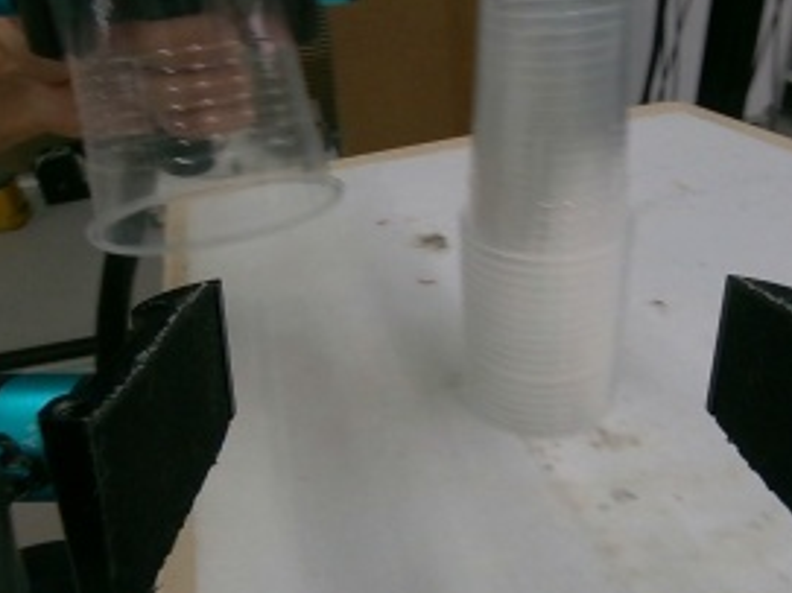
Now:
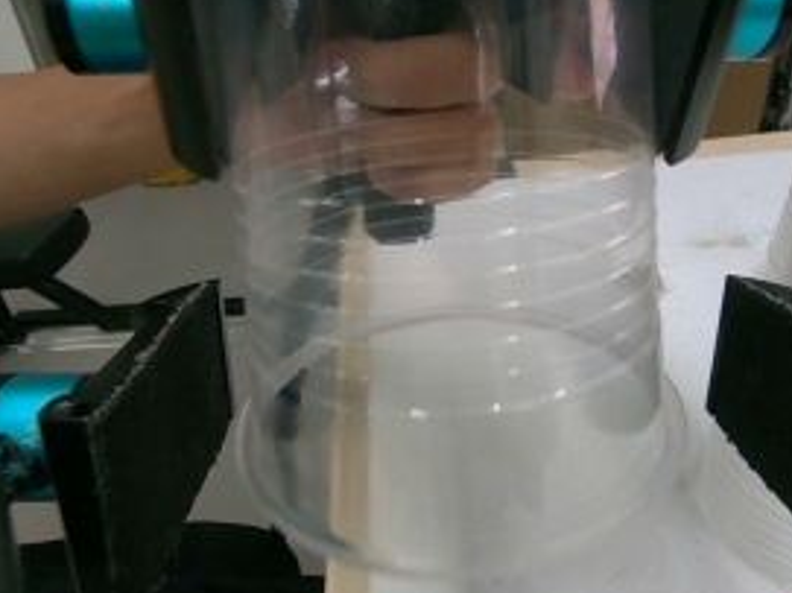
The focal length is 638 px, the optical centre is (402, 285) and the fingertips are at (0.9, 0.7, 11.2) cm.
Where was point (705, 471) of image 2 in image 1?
[467, 371]
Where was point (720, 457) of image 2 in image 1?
[477, 359]
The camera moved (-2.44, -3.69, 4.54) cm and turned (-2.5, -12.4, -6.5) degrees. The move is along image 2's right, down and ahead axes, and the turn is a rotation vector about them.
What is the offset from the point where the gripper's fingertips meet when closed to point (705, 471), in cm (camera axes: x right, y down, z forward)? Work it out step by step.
Same point in image 1: (467, 371)
Lens distortion: small
Corrected for the turn = (467, 371) rotated by (2.5, 12.4, 6.5) degrees = (602, 361)
Disparity in y = 361 - 471 = -110 px
Pixels from centre = 361 - 285 = 76 px
Depth = (focal length × move down - pixels from centre × move ahead) / disparity = (638 × (-3.69) - 76 × 4.54) / (-110) = (-2354.22 - 345.04) / (-110) = -2699.26 / (-110) = 24.5 cm
Right of the camera ≈ 11.8 cm
Down from the camera ≈ 7.2 cm
Offset = (right, down, depth) - fingertips = (11.8, 7.2, 24.5) - (0.9, 0.7, 11.2) = (10.9, 6.5, 13.3) cm
If I closed now, would that point be between the fingertips? no
